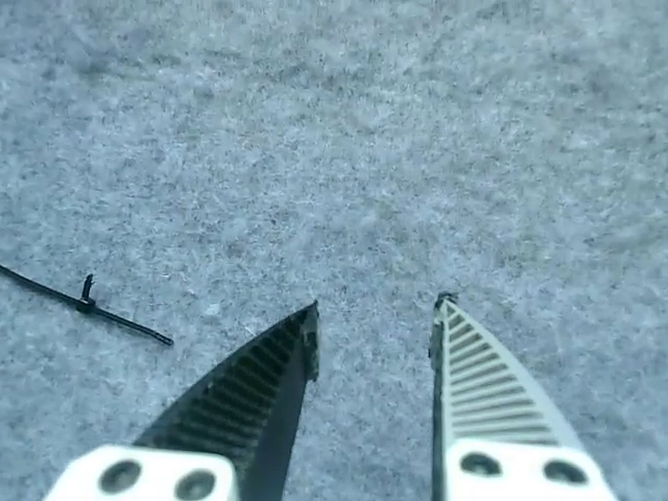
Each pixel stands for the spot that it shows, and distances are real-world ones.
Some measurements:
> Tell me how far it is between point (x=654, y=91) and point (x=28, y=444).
about 24.9cm
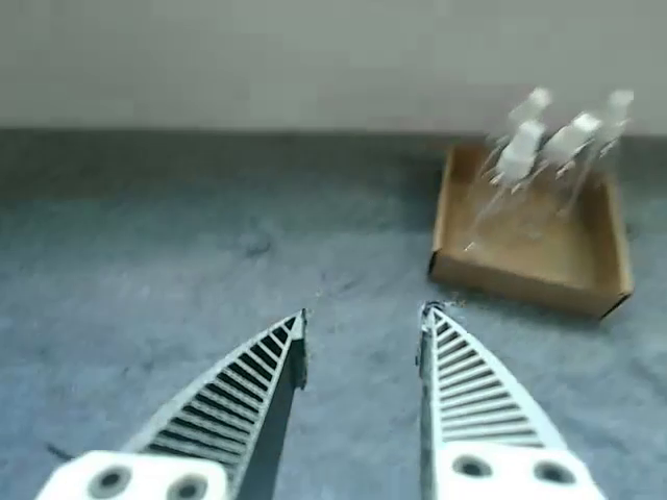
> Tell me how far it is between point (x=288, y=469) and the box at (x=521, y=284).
about 21.9cm
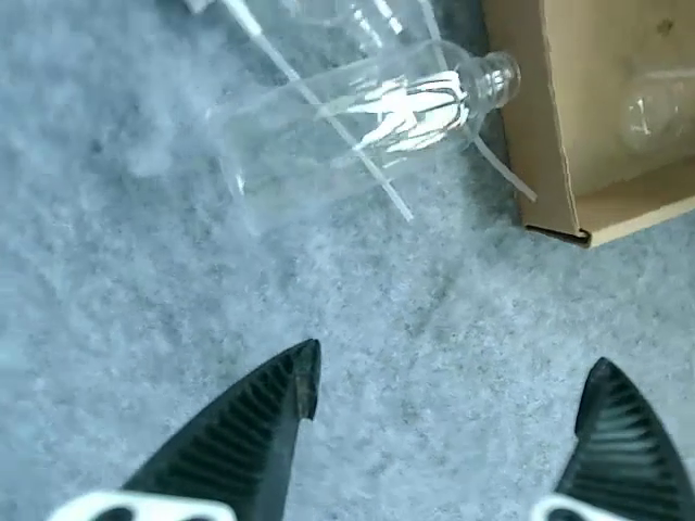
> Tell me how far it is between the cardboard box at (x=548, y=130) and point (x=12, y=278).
about 19.7cm
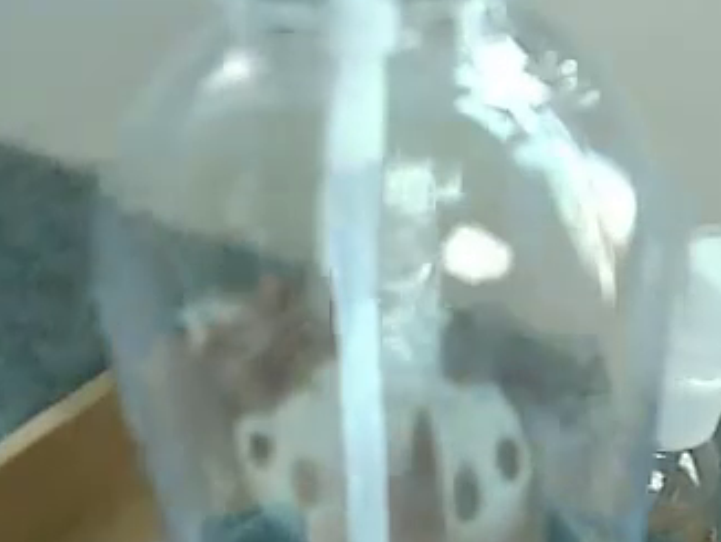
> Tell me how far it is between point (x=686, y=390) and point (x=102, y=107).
about 25.1cm
